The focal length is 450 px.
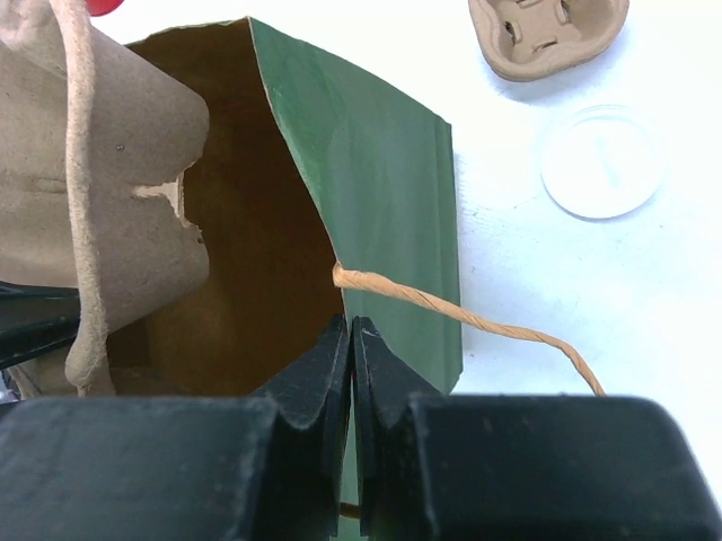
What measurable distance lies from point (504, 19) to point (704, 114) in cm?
18.0

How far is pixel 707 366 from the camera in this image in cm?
37.0

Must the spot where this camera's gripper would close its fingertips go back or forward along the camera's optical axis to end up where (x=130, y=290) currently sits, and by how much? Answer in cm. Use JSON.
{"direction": "back", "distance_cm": 4.3}

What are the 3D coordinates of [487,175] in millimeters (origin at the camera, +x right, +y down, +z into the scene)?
(118, -86, 405)

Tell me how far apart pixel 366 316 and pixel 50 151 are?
0.12 meters

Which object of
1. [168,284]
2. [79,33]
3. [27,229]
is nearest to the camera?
[79,33]

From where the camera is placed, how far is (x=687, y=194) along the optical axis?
1.194 ft

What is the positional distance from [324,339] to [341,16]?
40.9 cm

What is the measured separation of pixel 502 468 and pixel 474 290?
1.304ft

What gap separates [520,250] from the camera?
0.40 meters

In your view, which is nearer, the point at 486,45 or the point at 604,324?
the point at 486,45

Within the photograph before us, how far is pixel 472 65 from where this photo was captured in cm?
40.1

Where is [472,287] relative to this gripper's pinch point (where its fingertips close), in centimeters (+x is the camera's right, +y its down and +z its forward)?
(10.9, -0.1, 26.6)

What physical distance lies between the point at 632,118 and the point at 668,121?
0.03 metres

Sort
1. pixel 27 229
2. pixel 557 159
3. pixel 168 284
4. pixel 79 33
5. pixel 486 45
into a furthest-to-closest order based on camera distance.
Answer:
1. pixel 557 159
2. pixel 486 45
3. pixel 27 229
4. pixel 168 284
5. pixel 79 33

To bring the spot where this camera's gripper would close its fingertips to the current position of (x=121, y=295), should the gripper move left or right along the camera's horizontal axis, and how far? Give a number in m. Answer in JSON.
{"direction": "left", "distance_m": 0.052}

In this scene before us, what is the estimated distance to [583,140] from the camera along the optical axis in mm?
380

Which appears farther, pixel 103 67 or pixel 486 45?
pixel 486 45

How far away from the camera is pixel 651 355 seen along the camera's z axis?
38.0 cm

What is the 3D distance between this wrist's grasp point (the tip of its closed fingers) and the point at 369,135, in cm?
8.1

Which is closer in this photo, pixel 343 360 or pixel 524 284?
pixel 343 360

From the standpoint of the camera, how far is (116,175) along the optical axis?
105 mm

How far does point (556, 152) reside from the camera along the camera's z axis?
1.269 feet

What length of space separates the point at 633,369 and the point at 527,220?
0.522ft

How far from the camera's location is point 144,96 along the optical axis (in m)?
0.11

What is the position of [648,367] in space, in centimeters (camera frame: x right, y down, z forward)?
(25.1, 8.6, 38.2)

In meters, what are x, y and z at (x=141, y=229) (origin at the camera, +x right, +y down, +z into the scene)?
(-0.055, -0.010, 0.112)
